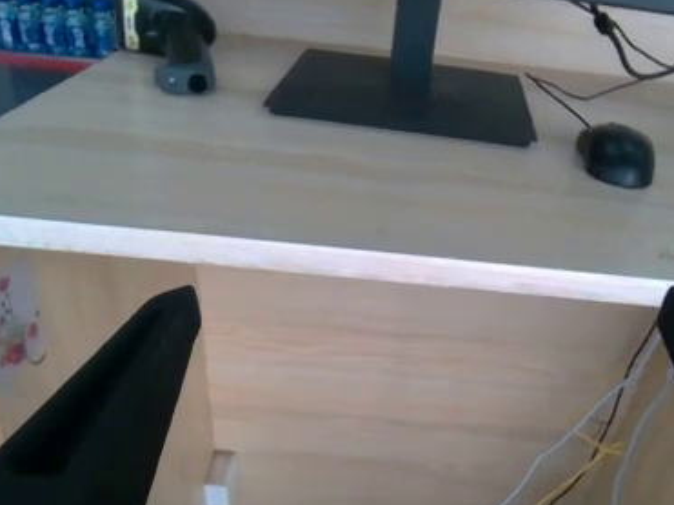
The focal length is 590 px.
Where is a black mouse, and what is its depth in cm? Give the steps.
Pixel: (616, 155)
Opposite edges: (580, 155), (653, 155)
Size in pixels = 653 - 580 = 73 px
True size ~ 5.1 cm
Distance = focal length * true size / size in pixels = 590 * 5.1 / 73 = 41.2 cm
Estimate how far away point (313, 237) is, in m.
0.325
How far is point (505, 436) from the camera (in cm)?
102.7
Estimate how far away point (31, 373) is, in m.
0.428
